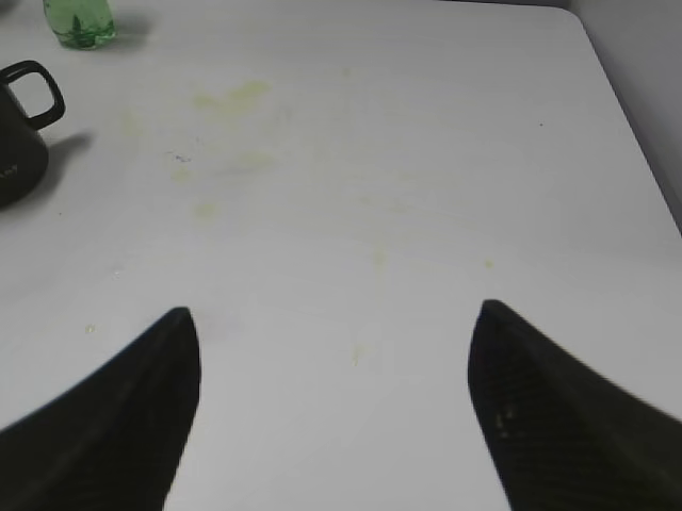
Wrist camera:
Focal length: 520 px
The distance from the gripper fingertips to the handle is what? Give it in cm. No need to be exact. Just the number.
38
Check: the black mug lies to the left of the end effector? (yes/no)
Yes.
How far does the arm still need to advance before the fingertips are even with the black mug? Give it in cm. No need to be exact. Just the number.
29
